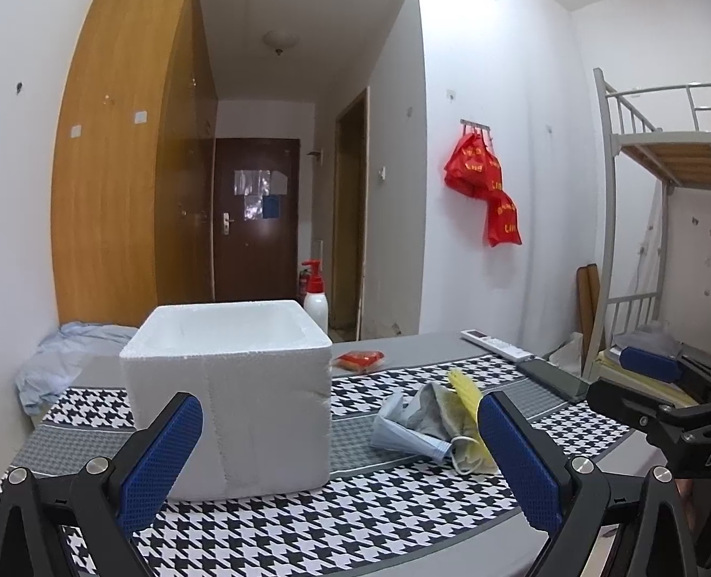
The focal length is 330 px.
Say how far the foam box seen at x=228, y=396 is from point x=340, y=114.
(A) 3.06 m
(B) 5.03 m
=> (A)
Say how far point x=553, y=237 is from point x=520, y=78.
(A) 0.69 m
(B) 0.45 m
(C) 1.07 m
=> (C)
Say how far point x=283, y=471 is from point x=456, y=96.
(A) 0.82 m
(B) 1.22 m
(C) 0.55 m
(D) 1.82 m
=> (D)
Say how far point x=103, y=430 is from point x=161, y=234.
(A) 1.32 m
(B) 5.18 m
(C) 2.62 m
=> (A)
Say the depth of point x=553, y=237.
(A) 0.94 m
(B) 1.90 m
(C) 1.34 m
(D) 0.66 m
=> (B)
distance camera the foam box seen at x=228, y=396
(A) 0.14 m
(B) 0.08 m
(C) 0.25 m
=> (C)
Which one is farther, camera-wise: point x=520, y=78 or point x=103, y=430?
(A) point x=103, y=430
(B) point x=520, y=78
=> (B)
